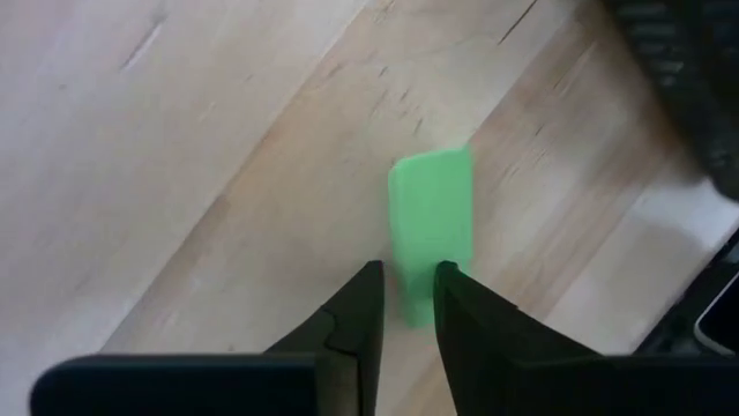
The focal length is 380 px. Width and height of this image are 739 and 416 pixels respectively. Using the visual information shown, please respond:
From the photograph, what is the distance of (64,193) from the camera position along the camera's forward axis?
3.13 inches

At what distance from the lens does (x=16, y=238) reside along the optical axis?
80mm

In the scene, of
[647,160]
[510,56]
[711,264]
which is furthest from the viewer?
[711,264]

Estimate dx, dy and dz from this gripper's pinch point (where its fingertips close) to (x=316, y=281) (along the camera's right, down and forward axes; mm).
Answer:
(-26, 1, -5)

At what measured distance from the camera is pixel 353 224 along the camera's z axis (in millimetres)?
103

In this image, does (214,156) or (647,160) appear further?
(647,160)

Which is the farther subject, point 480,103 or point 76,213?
point 480,103

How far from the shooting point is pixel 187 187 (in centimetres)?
8.7

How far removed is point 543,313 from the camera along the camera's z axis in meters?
0.14

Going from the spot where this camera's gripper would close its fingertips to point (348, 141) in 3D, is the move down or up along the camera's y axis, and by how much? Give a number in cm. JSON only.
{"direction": "up", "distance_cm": 3.7}

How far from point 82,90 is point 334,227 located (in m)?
0.06

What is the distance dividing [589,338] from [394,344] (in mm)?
88

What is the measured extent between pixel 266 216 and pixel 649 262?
0.484ft

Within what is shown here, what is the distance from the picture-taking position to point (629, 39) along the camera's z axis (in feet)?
0.36

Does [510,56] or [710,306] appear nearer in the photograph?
[510,56]

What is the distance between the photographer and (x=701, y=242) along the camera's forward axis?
0.501 feet

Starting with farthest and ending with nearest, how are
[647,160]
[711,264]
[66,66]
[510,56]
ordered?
[711,264], [647,160], [510,56], [66,66]

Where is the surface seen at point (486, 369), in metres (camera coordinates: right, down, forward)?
(0.020, 0.028, 0.066)

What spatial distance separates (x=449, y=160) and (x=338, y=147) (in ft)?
0.09

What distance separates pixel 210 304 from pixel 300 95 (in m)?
0.06

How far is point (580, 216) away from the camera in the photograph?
12.7cm

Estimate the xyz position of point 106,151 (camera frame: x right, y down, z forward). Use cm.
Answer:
(-5.7, -1.3, 7.9)

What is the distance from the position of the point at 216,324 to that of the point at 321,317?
0.04 metres

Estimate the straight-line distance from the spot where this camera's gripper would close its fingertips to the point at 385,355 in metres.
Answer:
0.03

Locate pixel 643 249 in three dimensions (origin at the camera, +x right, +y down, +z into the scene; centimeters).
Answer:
(10.5, 1.5, 14.3)

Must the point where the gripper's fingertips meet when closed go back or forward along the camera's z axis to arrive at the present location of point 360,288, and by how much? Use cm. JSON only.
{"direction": "back", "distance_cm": 2.3}

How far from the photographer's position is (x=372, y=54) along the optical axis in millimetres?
90
